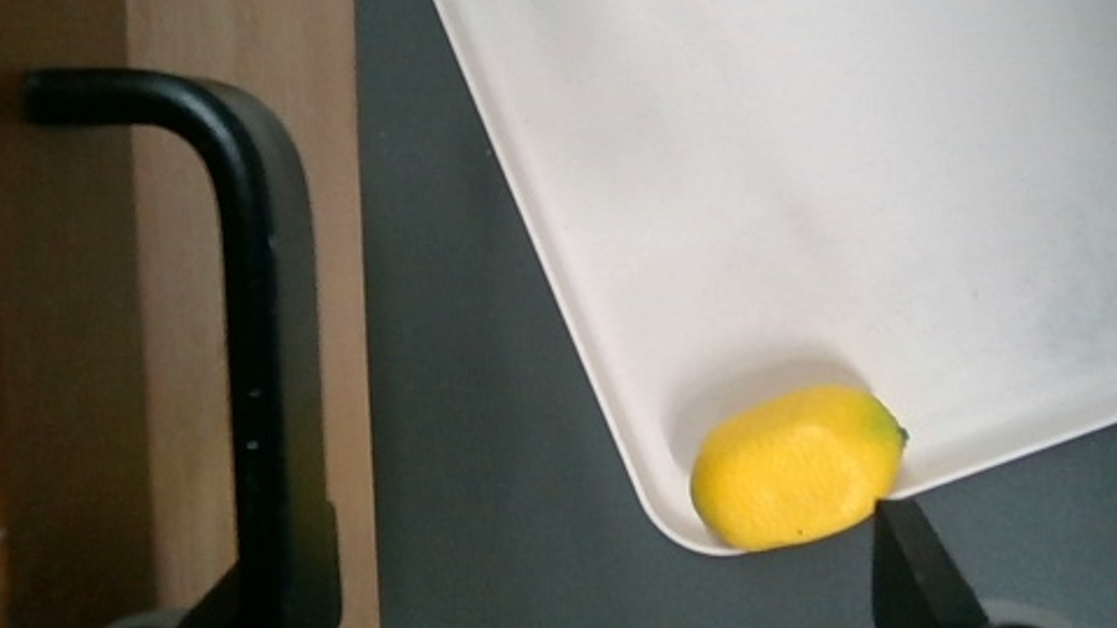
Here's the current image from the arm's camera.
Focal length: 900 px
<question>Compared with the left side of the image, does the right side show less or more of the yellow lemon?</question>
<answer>More</answer>
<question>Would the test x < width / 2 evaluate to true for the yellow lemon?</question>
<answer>No</answer>
